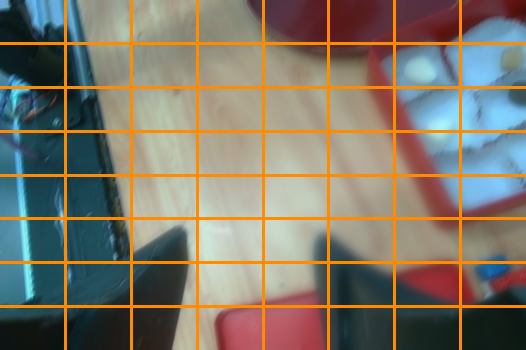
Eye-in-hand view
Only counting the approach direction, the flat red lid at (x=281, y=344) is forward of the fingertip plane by 2.7 centimetres.
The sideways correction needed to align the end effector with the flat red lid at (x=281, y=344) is 2.3 centimetres to the right.
